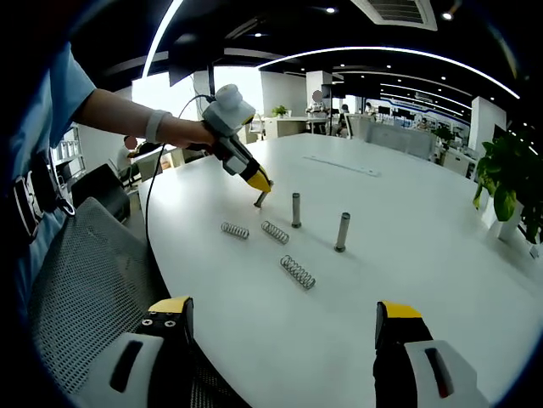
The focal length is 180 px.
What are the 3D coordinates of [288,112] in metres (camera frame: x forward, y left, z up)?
(3.738, -0.189, 2.452)

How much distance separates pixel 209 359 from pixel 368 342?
159mm

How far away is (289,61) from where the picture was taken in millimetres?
3542

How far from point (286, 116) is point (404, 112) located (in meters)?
3.591

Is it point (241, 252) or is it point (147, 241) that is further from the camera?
point (147, 241)

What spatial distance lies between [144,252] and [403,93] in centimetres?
651.8

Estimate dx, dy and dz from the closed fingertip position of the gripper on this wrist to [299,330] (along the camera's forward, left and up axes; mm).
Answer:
(29, -16, -53)

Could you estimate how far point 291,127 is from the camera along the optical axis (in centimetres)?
351.0

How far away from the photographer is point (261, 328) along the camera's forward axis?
15.8 cm

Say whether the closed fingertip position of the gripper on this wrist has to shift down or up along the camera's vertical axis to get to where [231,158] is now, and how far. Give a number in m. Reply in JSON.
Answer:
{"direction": "up", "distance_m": 0.152}

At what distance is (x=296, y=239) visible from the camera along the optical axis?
0.900 feet

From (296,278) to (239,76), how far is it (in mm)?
4967

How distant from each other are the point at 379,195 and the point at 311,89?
4.951 metres

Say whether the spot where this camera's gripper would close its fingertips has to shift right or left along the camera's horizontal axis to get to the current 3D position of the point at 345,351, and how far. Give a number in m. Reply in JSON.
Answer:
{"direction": "right", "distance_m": 0.059}

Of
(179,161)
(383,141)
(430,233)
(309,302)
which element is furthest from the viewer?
(179,161)

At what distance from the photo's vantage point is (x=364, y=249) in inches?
9.57

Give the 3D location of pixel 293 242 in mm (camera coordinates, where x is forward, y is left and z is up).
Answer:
(268, -21, -39)

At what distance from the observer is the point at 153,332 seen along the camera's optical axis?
75 millimetres

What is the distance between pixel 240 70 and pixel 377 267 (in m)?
5.049

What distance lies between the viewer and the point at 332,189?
16.39 inches

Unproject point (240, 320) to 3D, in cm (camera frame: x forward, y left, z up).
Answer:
(16.7, 4.2, -11.0)

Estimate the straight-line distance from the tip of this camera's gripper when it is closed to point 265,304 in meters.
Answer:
0.071

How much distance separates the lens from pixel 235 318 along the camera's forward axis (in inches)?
6.61

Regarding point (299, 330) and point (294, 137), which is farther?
point (294, 137)

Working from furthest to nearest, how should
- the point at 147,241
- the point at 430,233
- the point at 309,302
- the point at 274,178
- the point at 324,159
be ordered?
1. the point at 324,159
2. the point at 274,178
3. the point at 147,241
4. the point at 430,233
5. the point at 309,302

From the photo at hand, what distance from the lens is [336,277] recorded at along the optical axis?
0.683 feet

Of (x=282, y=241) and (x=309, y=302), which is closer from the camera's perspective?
(x=309, y=302)
